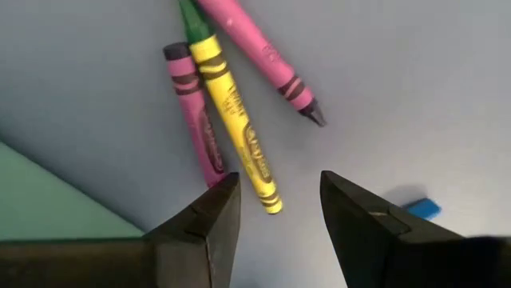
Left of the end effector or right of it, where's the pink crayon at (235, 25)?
left
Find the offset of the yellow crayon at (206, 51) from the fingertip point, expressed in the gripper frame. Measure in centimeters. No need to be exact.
3 cm left, 5 cm up and 1 cm back
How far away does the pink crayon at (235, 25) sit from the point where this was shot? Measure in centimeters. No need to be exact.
8 cm
